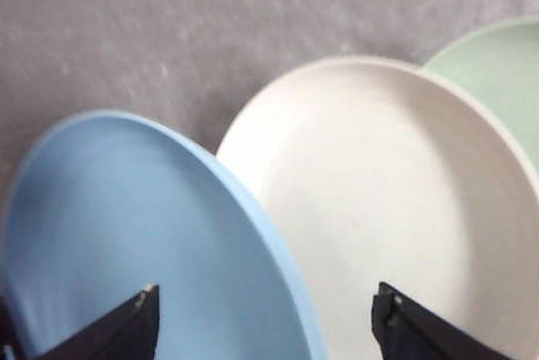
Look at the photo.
(1) Distance, please: fingertips to the blue plate at (122, 254). (Unit: inches) Round it.
Solution: 5 in from the fingertips.
